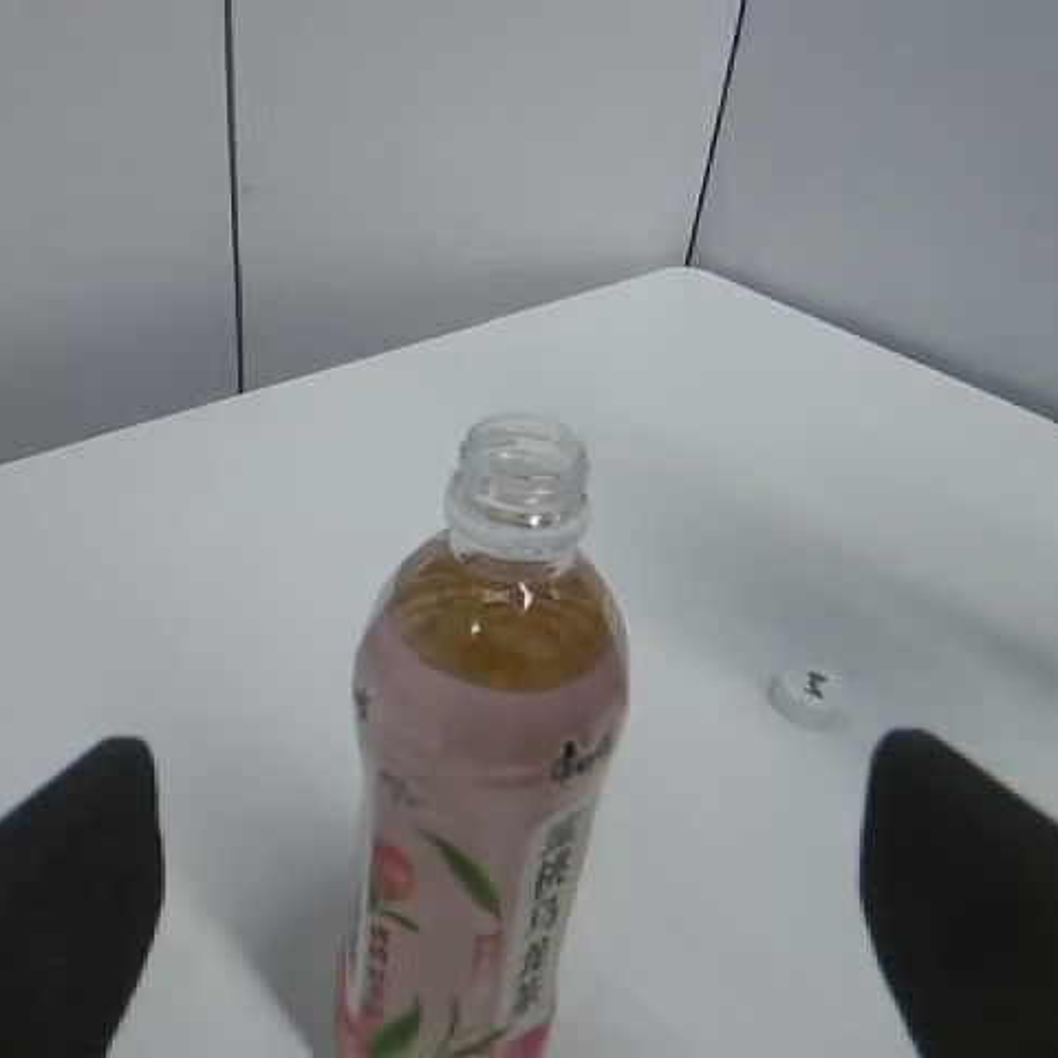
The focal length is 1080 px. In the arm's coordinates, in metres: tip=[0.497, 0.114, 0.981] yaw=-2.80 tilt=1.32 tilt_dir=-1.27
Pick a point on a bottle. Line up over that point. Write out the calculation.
Bottle: at (492, 660)
Where the gripper would land: below the picture
Gap right in the picture ≈ 0.007 m
Gap up in the picture ≈ 0.088 m
Picture right, in the arm's axes = (cos(yaw), sin(yaw)) = (cos(-2.80), sin(-2.80)) = (-0.942, -0.335)
Picture up, in the arm's axes = (-sin(yaw), cos(yaw)) = (0.335, -0.942)
Move = gap right * picture right + gap up * picture up = 0.007 * (-0.942, -0.335) + 0.088 * (0.335, -0.942) = (0.023, -0.085) m
Goal = tip + move = (0.497, 0.114) + (0.023, -0.085) = (0.520, 0.029) m
Distance to move = sqrt(0.023^2 + (-0.085)^2) = 0.088 m
Lined up already (within 0.02 m)? 0.088 >= 0.02, so no
